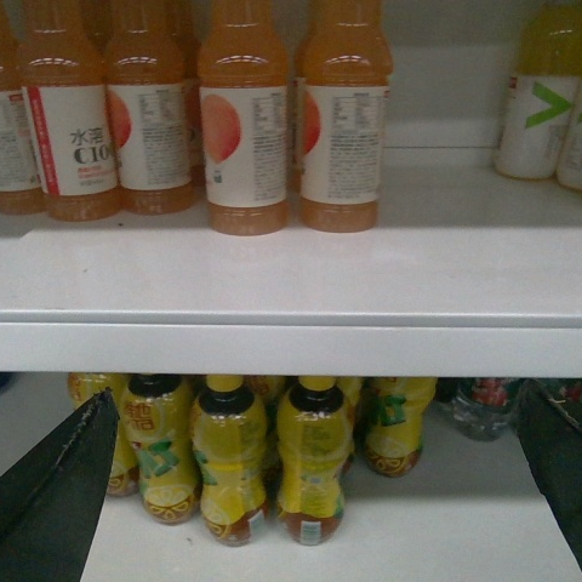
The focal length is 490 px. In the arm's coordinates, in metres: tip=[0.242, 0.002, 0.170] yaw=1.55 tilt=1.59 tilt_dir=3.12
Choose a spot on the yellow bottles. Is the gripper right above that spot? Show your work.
Yellow bottles: at (230, 467)
Where the gripper would land: below the image
Offset right in the image ≈ -0.045 m
Offset up in the image ≈ 0.214 m
Image right, in the arm's axes = (cos(yaw), sin(yaw)) = (cos(1.55), sin(1.55)) = (0.021, 1.000)
Image up, in the arm's axes = (-sin(yaw), cos(yaw)) = (-1.000, 0.021)
Move = offset right × image right + offset up × image up = -0.045 × (0.021, 1.000) + 0.214 × (-1.000, 0.021) = (-0.215, -0.041) m
Goal = tip + move = (0.242, 0.002) + (-0.215, -0.041) = (0.027, -0.039) m
Length of the move = √((-0.215)² + (-0.041)²) = 0.219 m
Lined up (within 0.02 m)? 0.219 ≥ 0.02, so no
